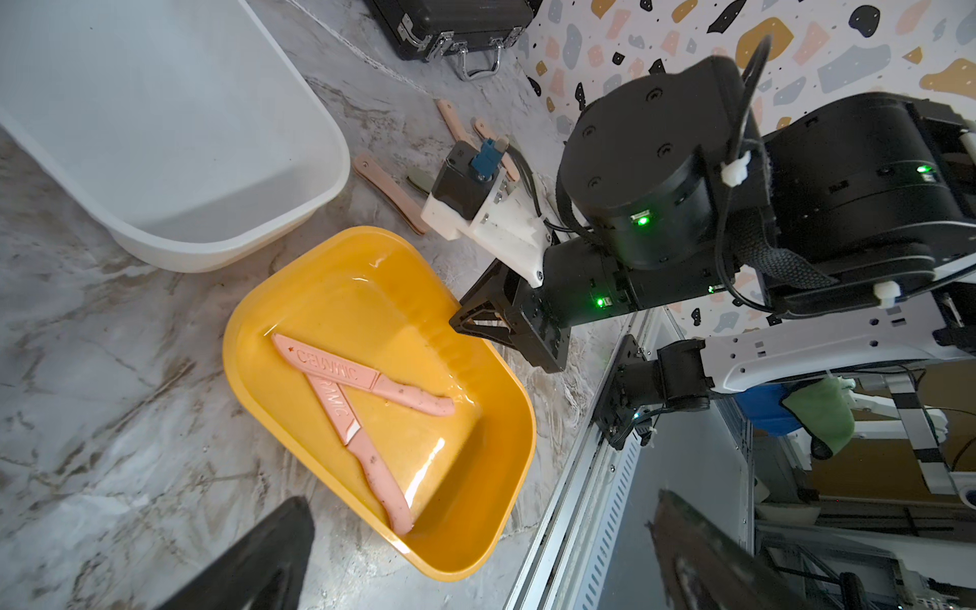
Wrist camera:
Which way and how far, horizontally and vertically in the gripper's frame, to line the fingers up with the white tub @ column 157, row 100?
Move the gripper 23.7 cm left and 10.8 cm up.
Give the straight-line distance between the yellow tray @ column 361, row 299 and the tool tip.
Looks like 24.8 cm.
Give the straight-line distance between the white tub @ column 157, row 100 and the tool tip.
Looks like 34.7 cm.
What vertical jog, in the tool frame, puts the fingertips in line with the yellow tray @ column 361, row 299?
Go 3.8 cm down.
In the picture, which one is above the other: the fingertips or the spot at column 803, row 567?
The fingertips appear above the spot at column 803, row 567 in the picture.
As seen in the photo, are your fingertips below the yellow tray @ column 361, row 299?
Yes.
